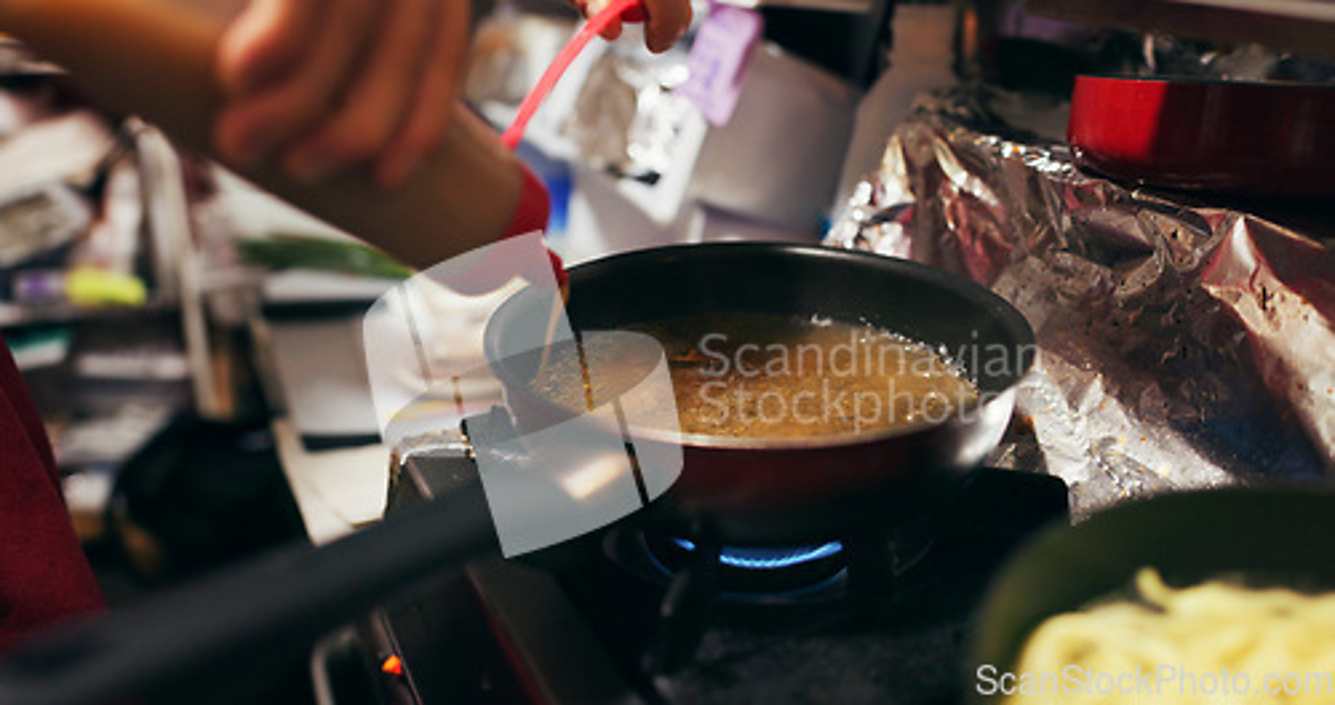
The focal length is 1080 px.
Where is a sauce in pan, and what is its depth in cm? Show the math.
Pixel: (767, 377)
Endpoints: (543, 372), (975, 388)
Size in the image = sqrt((975 - 543)**2 + (388 - 372)**2) = 432 px
True size ~ 22.9 cm
Distance = focal length * true size / size in the image = 1080 * 22.9 / 432 = 57.2 cm
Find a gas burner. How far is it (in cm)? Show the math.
Pixel: (756, 570)
Endpoints: (644, 556), (845, 580)
Size in the image = sqrt((845 - 644)**2 + (580 - 556)**2) = 202 px
True size ~ 8.9 cm
Distance = focal length * true size / size in the image = 1080 * 8.9 / 202 = 47.6 cm
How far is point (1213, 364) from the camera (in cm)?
54.7
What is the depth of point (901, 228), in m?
0.759
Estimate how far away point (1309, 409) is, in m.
0.506
